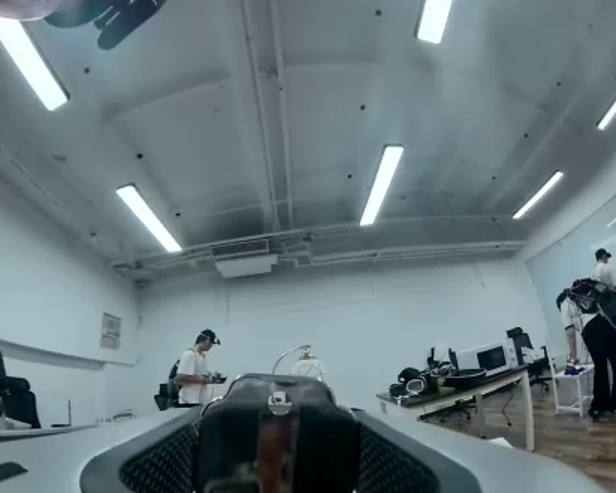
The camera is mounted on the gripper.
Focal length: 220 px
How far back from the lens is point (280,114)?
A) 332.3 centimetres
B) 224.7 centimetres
B
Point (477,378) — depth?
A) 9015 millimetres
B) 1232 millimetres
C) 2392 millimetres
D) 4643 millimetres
B
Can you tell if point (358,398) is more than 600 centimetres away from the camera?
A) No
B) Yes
A
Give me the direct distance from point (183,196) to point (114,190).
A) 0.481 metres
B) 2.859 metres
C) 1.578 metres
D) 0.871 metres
D
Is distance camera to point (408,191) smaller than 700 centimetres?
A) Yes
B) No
A
